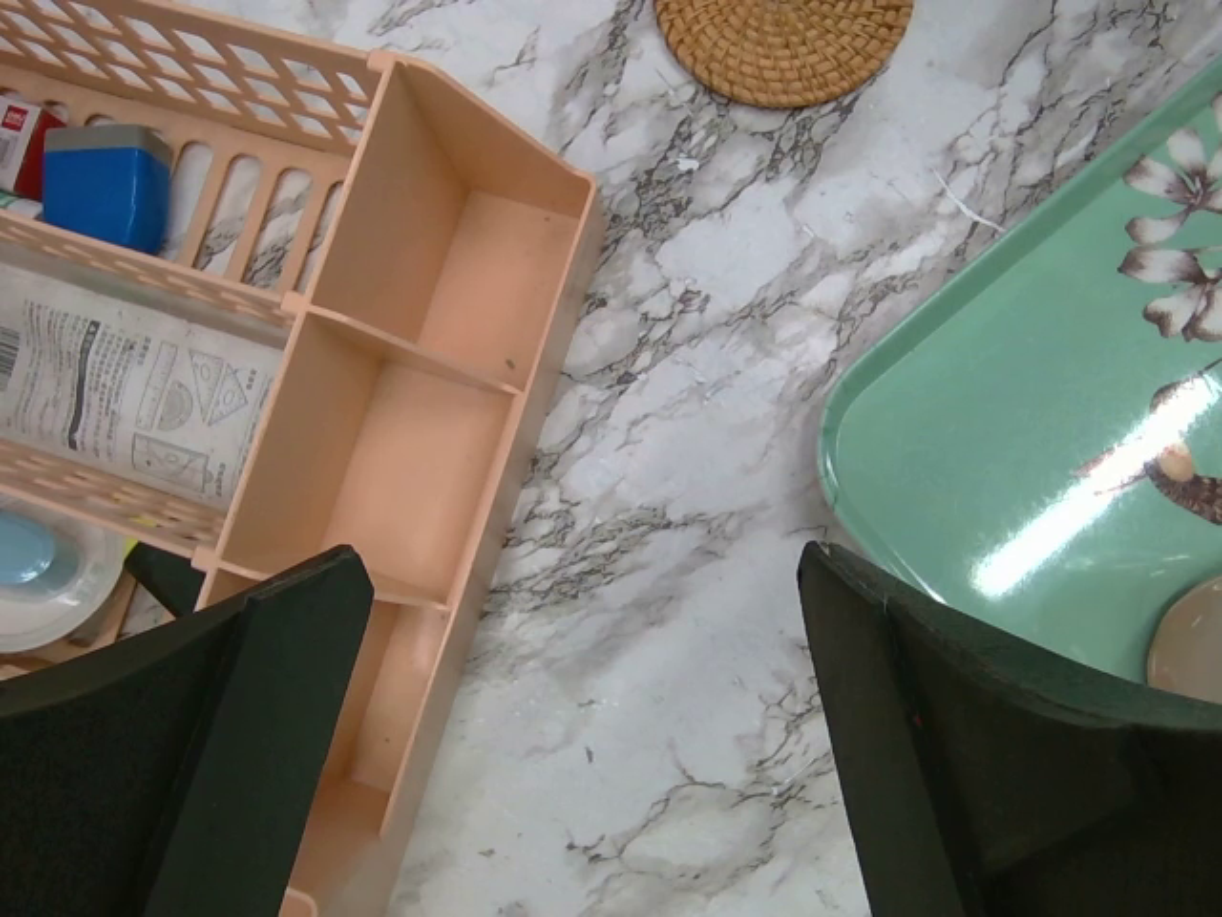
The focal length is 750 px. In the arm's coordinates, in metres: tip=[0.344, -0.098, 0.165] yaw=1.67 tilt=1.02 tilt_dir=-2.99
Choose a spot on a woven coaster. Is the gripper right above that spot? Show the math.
Woven coaster: pixel (760, 52)
Going straight down, the gripper lands at: (629, 568)
Gap right in the image ≈ 0.056 m
Gap up in the image ≈ 0.209 m
Image right, in the arm's axes = (cos(yaw), sin(yaw)) = (cos(1.67), sin(1.67)) = (-0.099, 0.995)
Image up, in the arm's axes = (-sin(yaw), cos(yaw)) = (-0.995, -0.099)
Move = gap right × image right + gap up × image up = 0.056 × (-0.099, 0.995) + 0.209 × (-0.995, -0.099) = (-0.213, 0.035) m
New position = tip + move = (0.344, -0.098) + (-0.213, 0.035) = (0.131, -0.063) m
Length of the move = √((-0.213)² + 0.035²) = 0.216 m
Lined up (within 0.02 m)? 0.216 ≥ 0.02, so no
